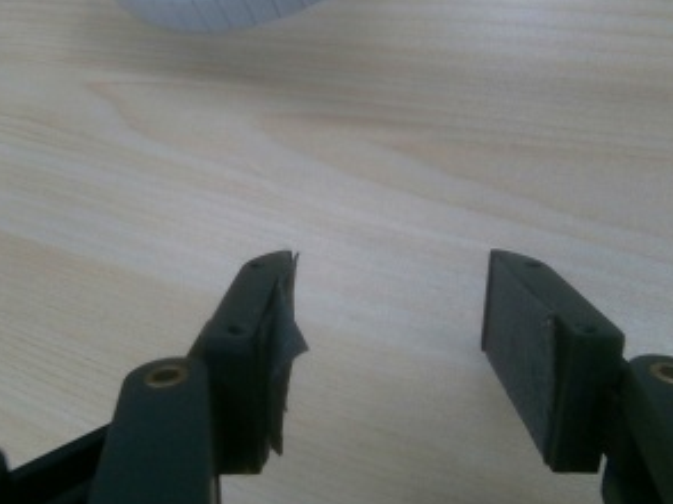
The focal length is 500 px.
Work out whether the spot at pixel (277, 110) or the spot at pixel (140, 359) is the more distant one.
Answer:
The spot at pixel (277, 110)
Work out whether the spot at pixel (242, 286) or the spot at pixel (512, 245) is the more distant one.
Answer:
The spot at pixel (512, 245)
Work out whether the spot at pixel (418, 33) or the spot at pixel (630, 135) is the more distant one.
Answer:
The spot at pixel (418, 33)
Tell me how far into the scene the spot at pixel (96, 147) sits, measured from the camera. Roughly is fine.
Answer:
Roughly 20 centimeters
